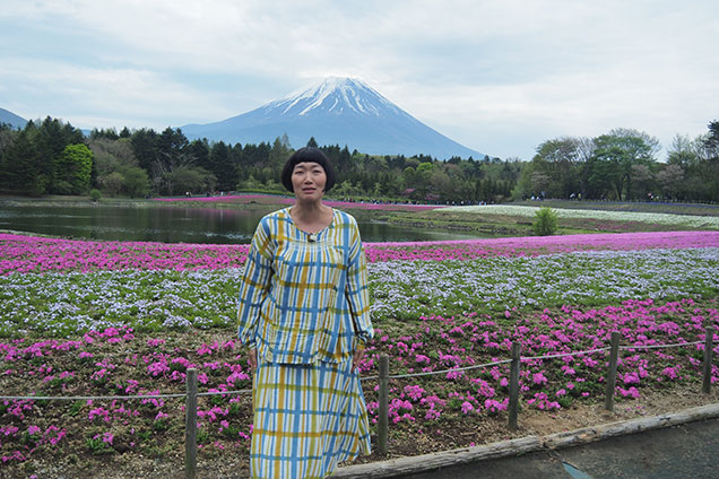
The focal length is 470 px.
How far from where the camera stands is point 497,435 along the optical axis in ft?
15.2

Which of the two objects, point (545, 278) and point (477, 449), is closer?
point (477, 449)

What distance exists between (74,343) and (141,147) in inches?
2936

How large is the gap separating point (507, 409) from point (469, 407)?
19.3 inches

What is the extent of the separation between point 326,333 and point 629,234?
27.5 m

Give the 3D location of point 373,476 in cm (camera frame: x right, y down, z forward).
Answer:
(11, 187, 375)

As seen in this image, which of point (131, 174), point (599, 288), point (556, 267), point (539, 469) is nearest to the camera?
point (539, 469)

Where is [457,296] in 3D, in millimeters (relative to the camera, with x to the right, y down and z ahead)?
(1929, 1126, 9359)

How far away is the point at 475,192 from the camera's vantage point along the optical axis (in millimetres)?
76562

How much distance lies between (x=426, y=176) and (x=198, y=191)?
36040 millimetres

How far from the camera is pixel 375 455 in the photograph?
415 cm

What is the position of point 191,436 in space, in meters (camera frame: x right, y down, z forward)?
(-1.29, 1.52, 3.65)

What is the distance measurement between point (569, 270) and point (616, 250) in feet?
18.9

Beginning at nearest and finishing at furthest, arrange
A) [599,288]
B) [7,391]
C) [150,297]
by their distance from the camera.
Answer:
1. [7,391]
2. [150,297]
3. [599,288]

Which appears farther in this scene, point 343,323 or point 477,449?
point 477,449

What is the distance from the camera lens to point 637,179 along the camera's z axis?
6450 centimetres

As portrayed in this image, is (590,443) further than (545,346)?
No

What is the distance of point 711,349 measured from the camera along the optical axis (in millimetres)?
5797

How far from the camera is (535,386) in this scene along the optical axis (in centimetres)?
579

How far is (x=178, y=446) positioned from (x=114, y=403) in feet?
3.49

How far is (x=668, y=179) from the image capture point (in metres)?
59.0

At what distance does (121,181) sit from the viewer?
6253 cm

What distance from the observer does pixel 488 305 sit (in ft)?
28.6
